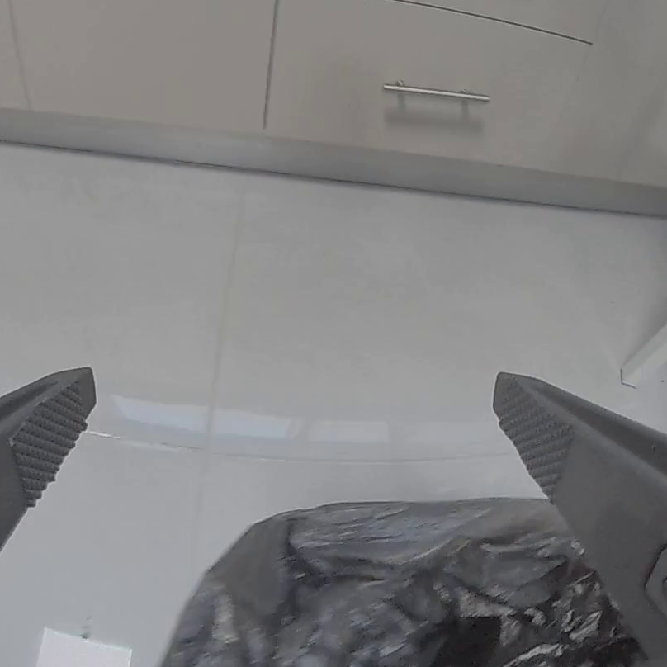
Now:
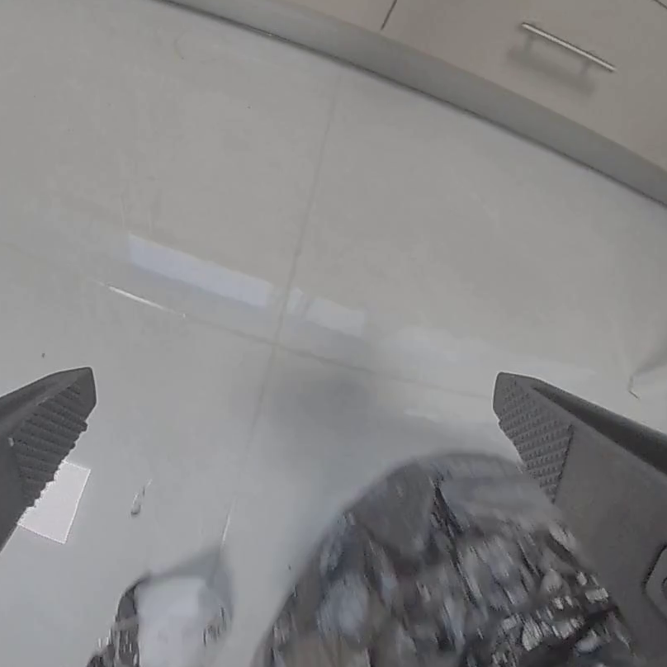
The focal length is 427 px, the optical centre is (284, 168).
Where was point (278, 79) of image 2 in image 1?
[185, 199]
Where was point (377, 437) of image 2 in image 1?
hidden
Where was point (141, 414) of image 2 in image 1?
[78, 538]
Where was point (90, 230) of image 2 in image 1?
[15, 368]
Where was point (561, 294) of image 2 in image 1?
[515, 329]
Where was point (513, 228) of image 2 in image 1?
[446, 280]
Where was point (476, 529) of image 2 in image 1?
[340, 579]
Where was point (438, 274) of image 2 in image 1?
[372, 345]
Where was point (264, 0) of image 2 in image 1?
[159, 130]
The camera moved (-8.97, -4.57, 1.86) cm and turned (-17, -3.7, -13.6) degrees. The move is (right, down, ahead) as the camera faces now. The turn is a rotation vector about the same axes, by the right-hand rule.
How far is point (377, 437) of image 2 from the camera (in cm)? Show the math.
Same point in image 1: hidden, so can't triangulate
Depth by eye ≈ 38.2 cm
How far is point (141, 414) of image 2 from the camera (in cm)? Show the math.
Same point in image 1: (78, 538)
Lens distortion: too large to triangulate
Depth by eye ≈ 34.7 cm
